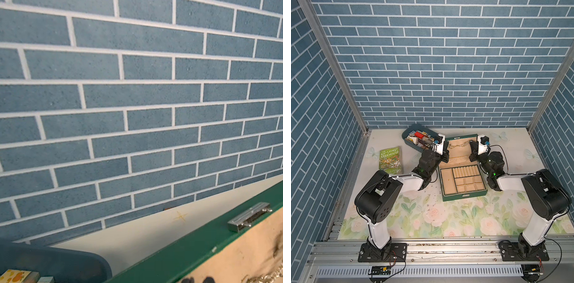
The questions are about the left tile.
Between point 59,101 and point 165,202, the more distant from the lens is point 165,202.
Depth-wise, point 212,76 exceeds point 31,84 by 7.0 cm.
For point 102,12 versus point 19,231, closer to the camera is point 102,12.
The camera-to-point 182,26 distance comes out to 36.1 cm.
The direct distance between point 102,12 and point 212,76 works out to 20.5 cm.
